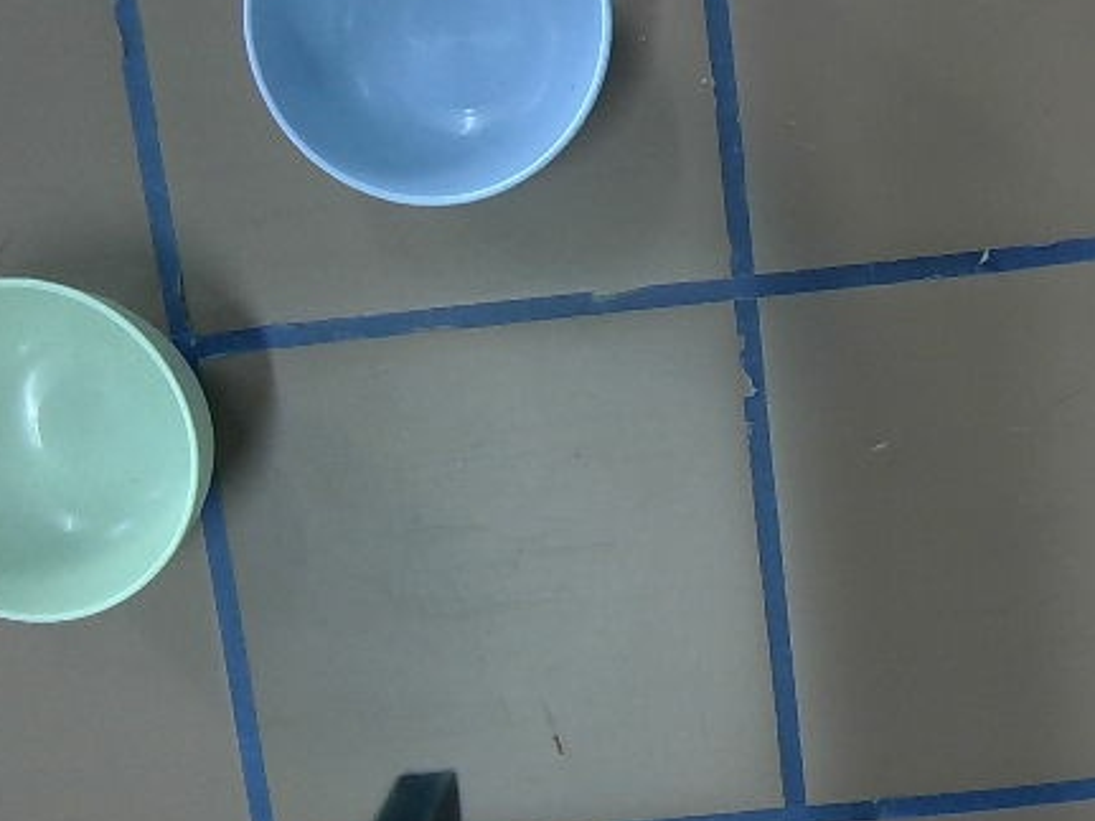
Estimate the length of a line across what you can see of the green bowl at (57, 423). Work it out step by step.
Physical size ~ 13.2 cm
Edge pixels: (57, 285), (57, 618)
Size in pixels = 618 - 285 = 333 px
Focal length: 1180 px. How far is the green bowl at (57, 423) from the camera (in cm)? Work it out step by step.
Distance from the camera = focal length * physical size / size in pixels = 1180 * 13.2 / 333 = 46.8 cm
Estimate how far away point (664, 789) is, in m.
0.53
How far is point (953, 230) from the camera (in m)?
0.49
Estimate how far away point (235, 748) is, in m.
0.53
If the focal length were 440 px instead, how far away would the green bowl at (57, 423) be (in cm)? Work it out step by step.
Distance from the camera = focal length * physical size / size in pixels = 440 * 13.2 / 333 = 17.4 cm
